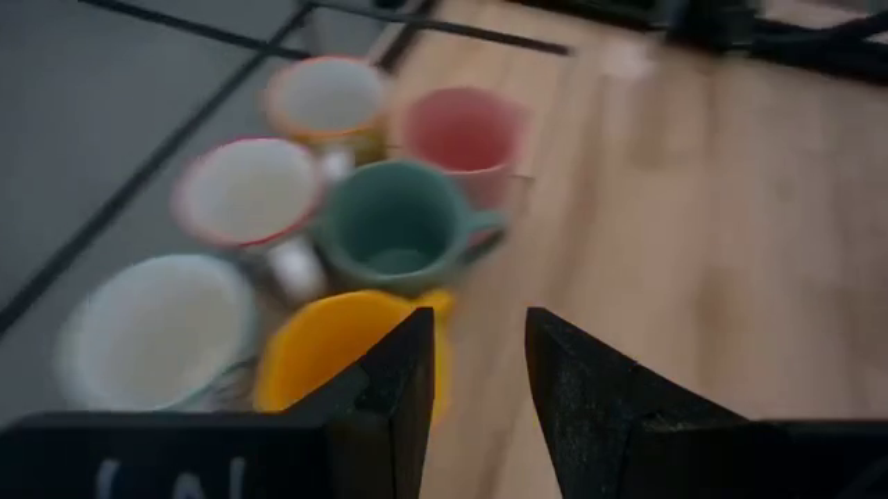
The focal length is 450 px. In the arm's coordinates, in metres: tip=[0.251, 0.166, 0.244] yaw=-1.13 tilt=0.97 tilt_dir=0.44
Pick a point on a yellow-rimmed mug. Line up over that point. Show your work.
Yellow-rimmed mug: pixel (325, 94)
Going straight down, the gripper lands at: (467, 490)
Gap right in the image ~ -0.099 m
Gap up in the image ~ 0.233 m
Image right, in the arm's axes = (cos(yaw), sin(yaw)) = (cos(-1.13), sin(-1.13)) = (0.427, -0.904)
Image up, in the arm's axes = (-sin(yaw), cos(yaw)) = (0.904, 0.427)
Move = gap right * image right + gap up * image up = -0.099 * (0.427, -0.904) + 0.233 * (0.904, 0.427) = (0.168, 0.189) m
Goal = tip + move = (0.251, 0.166) + (0.168, 0.189) = (0.419, 0.355) m
Distance to move = sqrt(0.168**2 + 0.189**2) = 0.253 m
Lined up already (within 0.02 m)? 0.253 >= 0.02, so no
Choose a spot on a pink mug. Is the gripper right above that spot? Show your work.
Pink mug: pixel (464, 125)
Going straight down, the gripper lands at: (467, 490)
Gap right in the image ~ 0.001 m
Gap up in the image ~ 0.230 m
Image right, in the arm's axes = (cos(yaw), sin(yaw)) = (cos(-1.13), sin(-1.13)) = (0.427, -0.904)
Image up, in the arm's axes = (-sin(yaw), cos(yaw)) = (0.904, 0.427)
Move = gap right * image right + gap up * image up = 0.001 * (0.427, -0.904) + 0.230 * (0.904, 0.427) = (0.208, 0.097) m
Goal = tip + move = (0.251, 0.166) + (0.208, 0.097) = (0.459, 0.263) m
Distance to move = sqrt(0.208**2 + 0.097**2) = 0.230 m
Lined up (within 0.02 m)? 0.230 >= 0.02, so no
